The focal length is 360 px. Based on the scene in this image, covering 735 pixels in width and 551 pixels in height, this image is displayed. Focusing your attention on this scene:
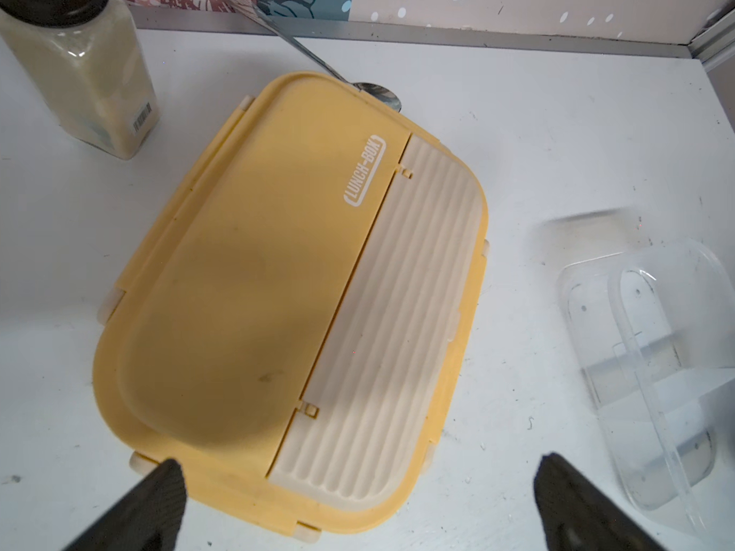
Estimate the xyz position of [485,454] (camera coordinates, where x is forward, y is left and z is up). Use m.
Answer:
(0.264, -0.085, -0.121)

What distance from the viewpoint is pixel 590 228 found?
0.358m

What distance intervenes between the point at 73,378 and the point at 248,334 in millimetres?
125

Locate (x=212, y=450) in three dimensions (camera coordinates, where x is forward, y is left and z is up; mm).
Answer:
(133, 58, -61)

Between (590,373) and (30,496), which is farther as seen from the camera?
(590,373)

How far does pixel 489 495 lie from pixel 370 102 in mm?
257

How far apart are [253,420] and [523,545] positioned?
230mm

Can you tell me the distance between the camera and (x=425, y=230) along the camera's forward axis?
0.186 m

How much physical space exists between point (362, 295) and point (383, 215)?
0.041 metres

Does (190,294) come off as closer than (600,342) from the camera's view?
Yes

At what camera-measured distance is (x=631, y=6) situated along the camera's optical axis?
0.462 m

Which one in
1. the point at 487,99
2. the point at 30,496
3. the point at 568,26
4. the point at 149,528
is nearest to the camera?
the point at 149,528

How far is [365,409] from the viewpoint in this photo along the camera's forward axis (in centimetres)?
15.5

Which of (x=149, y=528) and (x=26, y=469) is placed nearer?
(x=149, y=528)

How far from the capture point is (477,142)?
336mm

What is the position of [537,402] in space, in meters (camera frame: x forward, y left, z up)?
(0.289, -0.134, -0.094)

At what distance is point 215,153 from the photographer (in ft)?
0.559

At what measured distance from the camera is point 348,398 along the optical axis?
15.3 cm

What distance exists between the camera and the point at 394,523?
23.2 cm

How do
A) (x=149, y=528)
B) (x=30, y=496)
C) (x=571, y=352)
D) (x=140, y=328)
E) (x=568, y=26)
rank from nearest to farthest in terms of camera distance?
(x=149, y=528), (x=140, y=328), (x=30, y=496), (x=571, y=352), (x=568, y=26)

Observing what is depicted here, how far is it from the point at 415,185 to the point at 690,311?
368mm

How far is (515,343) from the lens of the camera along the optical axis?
29.6cm

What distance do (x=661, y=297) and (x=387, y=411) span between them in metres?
0.358
